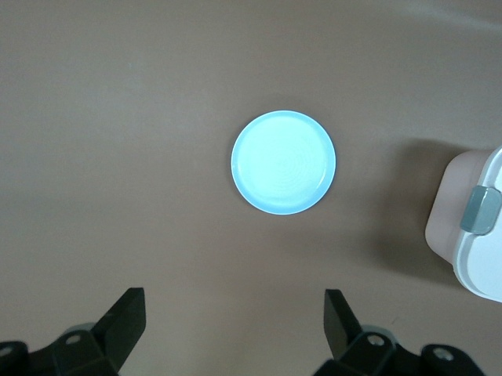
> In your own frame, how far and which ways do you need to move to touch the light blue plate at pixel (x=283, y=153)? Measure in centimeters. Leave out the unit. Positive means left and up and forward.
-6.4, 9.7, 39.9
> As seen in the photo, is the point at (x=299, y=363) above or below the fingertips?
below
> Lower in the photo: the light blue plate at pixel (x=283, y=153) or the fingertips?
the fingertips
